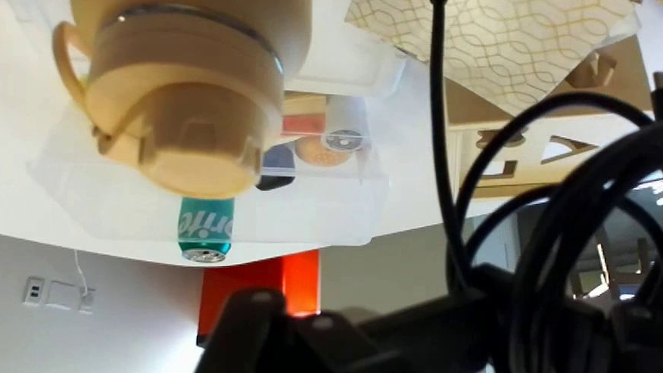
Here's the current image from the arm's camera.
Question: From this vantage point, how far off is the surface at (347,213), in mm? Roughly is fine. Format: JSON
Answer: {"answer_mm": 729}

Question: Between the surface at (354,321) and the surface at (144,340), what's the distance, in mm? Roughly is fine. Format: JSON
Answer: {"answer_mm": 3645}

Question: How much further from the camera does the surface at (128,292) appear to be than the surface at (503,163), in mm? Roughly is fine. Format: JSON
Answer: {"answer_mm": 2968}

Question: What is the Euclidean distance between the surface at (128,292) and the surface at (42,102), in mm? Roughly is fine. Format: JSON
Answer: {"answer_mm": 3053}

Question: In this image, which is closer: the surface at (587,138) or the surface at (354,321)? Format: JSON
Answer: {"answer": "surface at (354,321)"}

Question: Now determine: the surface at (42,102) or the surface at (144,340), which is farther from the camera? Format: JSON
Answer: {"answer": "surface at (144,340)"}

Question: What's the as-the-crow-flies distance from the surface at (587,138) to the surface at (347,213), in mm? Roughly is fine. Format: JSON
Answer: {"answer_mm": 355}

